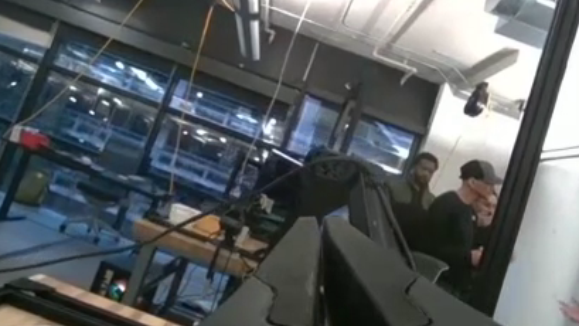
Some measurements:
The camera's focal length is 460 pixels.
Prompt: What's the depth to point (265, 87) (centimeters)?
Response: About 447.4cm from the camera.

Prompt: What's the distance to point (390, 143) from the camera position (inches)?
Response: 174.8in, roughly.

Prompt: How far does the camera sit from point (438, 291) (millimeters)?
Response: About 69mm.

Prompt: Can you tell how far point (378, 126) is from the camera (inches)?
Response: Somewhere near 175.6in.

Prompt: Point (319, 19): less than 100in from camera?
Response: no

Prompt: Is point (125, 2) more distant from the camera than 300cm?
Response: yes

